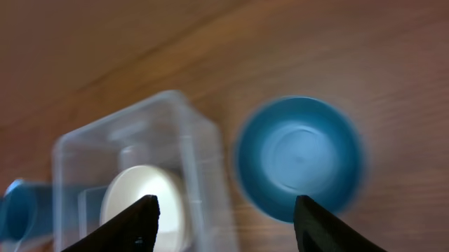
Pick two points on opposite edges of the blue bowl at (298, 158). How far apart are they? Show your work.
True span: about 16.2 cm
Edges: (236, 170), (360, 145)
Span in pixels = sqrt((360 - 236)^2 + (170 - 145)^2) = 126 px
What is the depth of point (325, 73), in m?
0.358
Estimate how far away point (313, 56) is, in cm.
37.0
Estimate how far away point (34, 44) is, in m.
0.492
